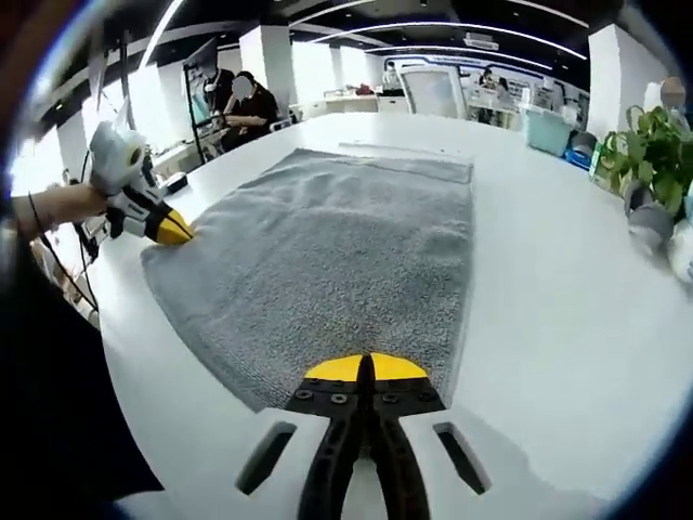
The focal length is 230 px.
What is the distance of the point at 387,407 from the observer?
62mm

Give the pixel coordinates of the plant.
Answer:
(650, 163)

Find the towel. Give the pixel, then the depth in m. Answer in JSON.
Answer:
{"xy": [336, 249], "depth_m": 0.195}

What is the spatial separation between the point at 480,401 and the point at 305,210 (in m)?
0.24

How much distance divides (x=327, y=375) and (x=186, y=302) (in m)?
0.16

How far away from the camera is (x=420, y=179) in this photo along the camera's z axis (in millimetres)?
298

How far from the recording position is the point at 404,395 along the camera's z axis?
68mm

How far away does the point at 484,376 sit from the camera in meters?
0.10

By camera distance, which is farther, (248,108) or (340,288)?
(248,108)

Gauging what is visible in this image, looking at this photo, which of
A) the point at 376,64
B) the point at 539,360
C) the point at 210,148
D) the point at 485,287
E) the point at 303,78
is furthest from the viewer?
the point at 376,64

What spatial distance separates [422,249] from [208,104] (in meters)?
2.06

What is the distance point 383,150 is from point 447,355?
0.40 metres

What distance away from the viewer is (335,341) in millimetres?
130

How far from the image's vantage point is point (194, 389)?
102mm

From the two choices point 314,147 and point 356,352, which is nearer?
point 356,352

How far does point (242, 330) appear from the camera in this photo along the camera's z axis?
0.453 ft

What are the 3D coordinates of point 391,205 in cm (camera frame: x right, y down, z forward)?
(3.4, -5.0, 24.4)

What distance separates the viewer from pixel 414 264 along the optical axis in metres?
0.17

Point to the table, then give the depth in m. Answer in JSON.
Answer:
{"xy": [520, 238], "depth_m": 0.189}

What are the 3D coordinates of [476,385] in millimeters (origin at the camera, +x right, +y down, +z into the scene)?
(66, 75, 100)
